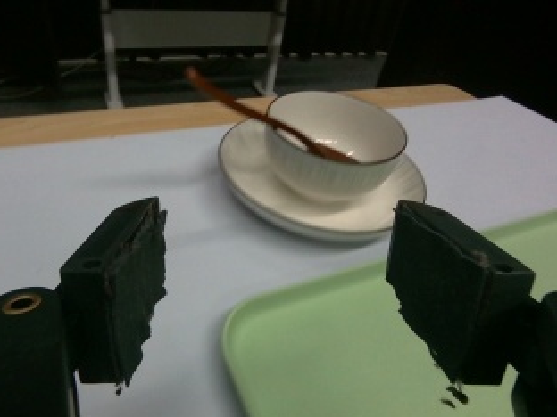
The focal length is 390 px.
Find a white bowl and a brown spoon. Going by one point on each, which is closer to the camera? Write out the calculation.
White bowl: pixel (347, 123), depth ≈ 35.4 cm
Brown spoon: pixel (200, 82), depth ≈ 25.4 cm
Compare the depths: 25.4 < 35.4
Closer to the camera: brown spoon
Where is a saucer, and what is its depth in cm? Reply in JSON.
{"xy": [356, 220], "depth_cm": 32.1}
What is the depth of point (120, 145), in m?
0.383
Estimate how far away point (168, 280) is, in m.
0.266
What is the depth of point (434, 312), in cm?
8.5
